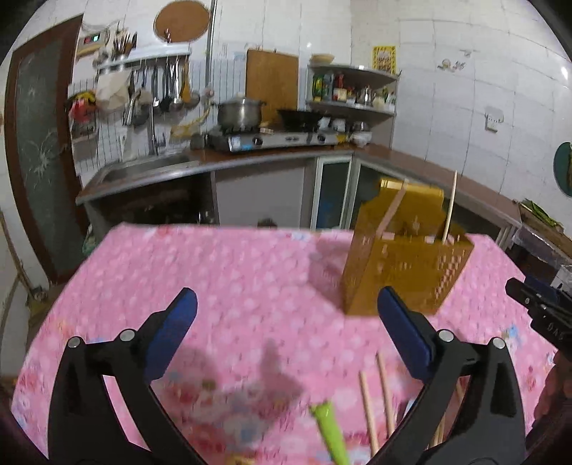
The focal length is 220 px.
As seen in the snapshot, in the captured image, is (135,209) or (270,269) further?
(135,209)

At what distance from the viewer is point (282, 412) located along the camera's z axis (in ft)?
0.52

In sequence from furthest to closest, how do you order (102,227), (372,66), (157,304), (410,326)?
(372,66), (102,227), (157,304), (410,326)

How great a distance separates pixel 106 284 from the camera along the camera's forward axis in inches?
10.42

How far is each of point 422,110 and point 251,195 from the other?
1.44 meters

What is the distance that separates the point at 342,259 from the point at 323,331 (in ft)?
0.50

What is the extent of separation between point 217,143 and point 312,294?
1031 millimetres

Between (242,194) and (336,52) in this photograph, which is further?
(336,52)

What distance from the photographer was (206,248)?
1.243 ft

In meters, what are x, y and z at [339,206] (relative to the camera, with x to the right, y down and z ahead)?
(0.378, -0.150, 1.513)

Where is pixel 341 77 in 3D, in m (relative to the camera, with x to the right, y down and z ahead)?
(0.431, -1.152, 1.373)

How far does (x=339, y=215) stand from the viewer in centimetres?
156.3

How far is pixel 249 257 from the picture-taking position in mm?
366

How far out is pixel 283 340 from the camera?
0.24m

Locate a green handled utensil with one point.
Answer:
(331,433)

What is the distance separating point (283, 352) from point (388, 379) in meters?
0.13

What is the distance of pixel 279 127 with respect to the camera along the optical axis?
1.38 metres

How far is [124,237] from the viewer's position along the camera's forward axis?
37.5 centimetres

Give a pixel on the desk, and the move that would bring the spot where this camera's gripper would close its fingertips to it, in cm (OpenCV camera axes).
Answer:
[222,272], offset (-9.9, 3.4, 19.9)
